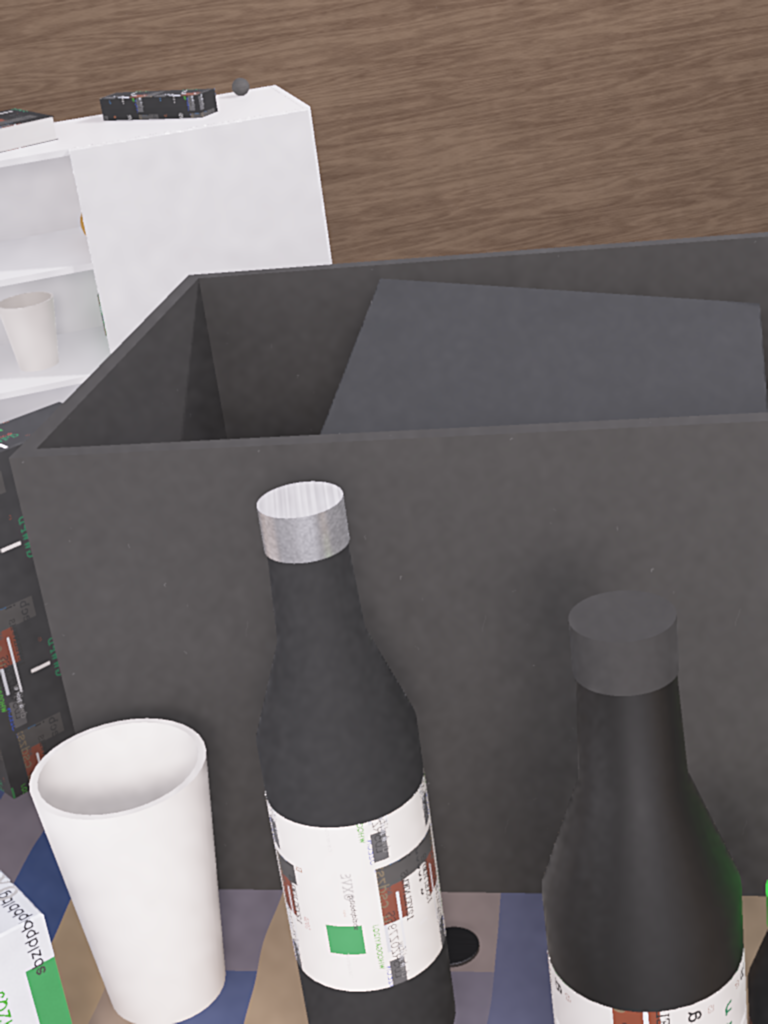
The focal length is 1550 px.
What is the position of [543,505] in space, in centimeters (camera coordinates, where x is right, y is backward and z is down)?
(6.2, -60.7, -0.3)

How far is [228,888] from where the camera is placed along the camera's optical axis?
2.356 ft

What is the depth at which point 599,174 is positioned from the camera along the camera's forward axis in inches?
166.67

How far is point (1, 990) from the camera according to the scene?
0.56 meters

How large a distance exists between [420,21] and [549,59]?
0.37 metres

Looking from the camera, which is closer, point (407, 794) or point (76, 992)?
point (407, 794)

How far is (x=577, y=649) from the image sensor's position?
43.2cm

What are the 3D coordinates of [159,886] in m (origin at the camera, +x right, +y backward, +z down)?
(-0.088, -0.608, 0.146)

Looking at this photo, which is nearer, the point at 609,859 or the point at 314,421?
the point at 609,859

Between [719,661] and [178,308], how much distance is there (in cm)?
35.9

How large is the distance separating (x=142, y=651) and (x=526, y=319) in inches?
10.08

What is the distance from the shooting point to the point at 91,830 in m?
0.59

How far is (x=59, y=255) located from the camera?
8.028 ft

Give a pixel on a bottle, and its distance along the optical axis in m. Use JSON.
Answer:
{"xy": [638, 841], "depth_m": 0.443}

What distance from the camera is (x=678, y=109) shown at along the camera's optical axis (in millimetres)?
4224

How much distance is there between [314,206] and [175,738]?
1.87 metres

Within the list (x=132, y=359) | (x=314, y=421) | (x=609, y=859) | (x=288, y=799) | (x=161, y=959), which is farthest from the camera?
(x=314, y=421)

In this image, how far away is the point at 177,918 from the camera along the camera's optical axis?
0.62 m
